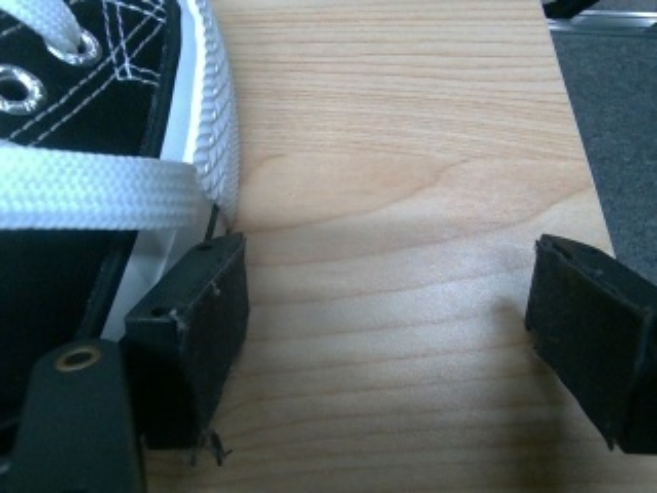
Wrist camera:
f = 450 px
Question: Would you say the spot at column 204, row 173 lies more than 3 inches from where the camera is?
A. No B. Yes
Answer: B. Yes

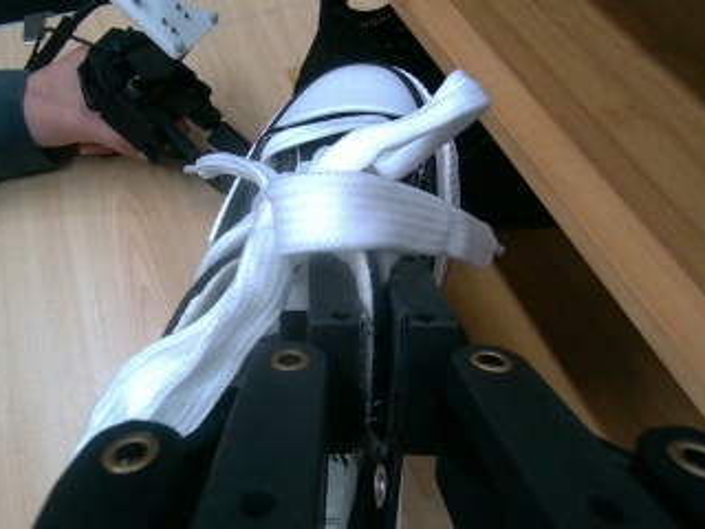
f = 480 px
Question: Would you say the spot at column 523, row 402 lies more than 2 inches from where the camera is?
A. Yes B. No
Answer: A. Yes

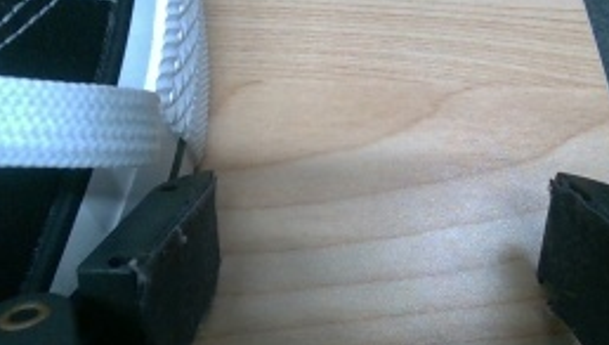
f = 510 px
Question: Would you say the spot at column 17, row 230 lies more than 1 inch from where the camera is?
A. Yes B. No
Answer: A. Yes

